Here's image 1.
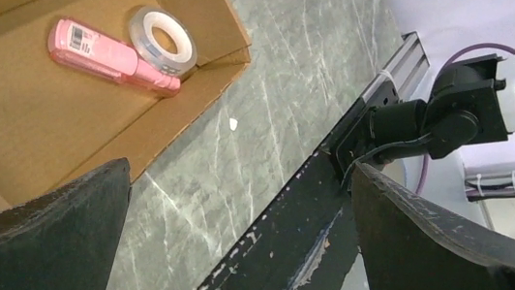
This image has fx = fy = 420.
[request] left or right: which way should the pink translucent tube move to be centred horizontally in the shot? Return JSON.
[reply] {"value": "right"}
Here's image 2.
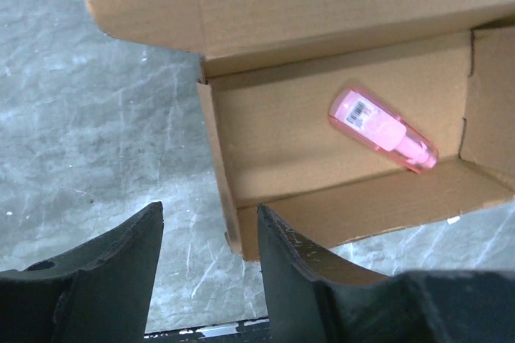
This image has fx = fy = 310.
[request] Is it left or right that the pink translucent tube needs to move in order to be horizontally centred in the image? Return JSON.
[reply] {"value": "left"}
